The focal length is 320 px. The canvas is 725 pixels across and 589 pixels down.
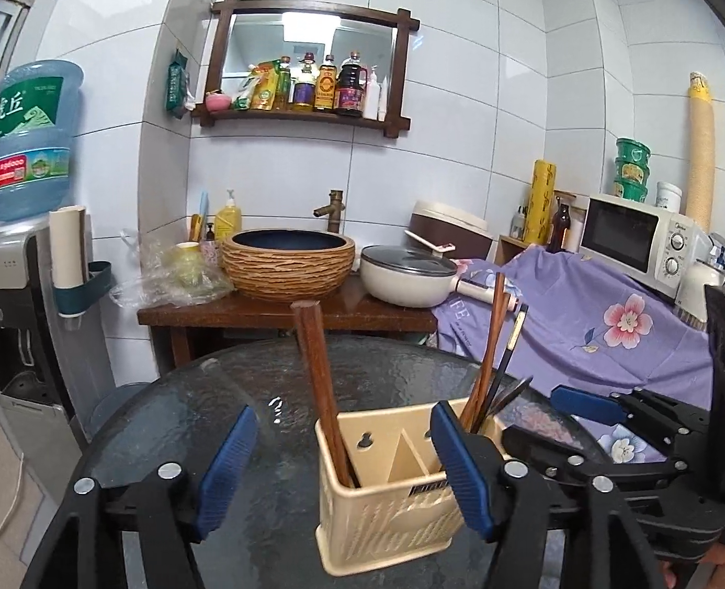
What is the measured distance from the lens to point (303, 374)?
539 millimetres

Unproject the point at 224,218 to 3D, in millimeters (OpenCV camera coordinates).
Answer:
(-466, -269, 1008)

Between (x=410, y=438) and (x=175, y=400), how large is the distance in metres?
0.369

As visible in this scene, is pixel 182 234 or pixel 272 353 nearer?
pixel 272 353

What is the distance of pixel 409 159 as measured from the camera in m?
1.157

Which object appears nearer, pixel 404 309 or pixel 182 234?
pixel 404 309

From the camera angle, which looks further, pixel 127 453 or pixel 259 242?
pixel 259 242

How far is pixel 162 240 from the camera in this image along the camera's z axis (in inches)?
28.91

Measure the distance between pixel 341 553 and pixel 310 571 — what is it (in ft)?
0.195

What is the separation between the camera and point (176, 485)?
6.6 cm

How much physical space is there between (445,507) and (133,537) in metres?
0.307

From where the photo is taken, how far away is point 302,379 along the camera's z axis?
0.523m

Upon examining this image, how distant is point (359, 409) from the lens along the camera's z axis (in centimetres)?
46.6

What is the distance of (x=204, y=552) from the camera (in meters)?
0.205

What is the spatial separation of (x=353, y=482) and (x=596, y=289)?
38.25 inches

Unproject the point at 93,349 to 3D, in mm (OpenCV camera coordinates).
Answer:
(-750, 136, 654)

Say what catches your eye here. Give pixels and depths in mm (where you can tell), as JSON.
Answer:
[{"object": "woven basin", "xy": [288, 264], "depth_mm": 755}, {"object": "round glass table", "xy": [241, 389]}, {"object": "white pan", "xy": [408, 280], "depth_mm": 818}, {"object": "cream plastic utensil holder", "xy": [387, 499], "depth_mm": 170}, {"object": "water dispenser", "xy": [6, 285]}, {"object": "wooden stand", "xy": [288, 311]}]

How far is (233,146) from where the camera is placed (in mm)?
1003
